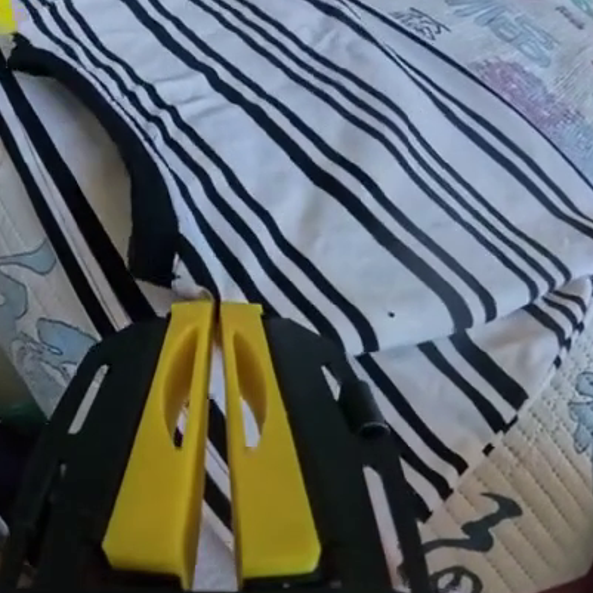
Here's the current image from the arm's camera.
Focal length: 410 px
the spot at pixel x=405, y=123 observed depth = 12 in
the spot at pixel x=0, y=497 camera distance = 13 in
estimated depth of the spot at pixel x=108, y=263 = 8 in
